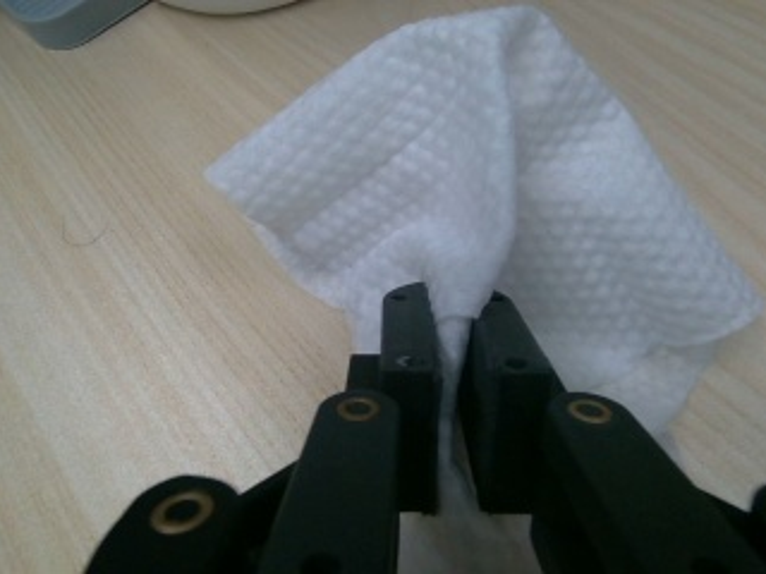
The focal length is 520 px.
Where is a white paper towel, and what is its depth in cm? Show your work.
Location: (458, 173)
Opposite edges: (348, 63), (657, 428)
Size in the image = √((657 - 348)² + (428 - 63)²) = 478 px
True size ≈ 8.3 cm
Depth = focal length × true size / size in the image = 520 × 8.3 / 478 = 9.0 cm
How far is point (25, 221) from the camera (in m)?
0.137
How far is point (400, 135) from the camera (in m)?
0.091
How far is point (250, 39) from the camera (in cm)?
15.8
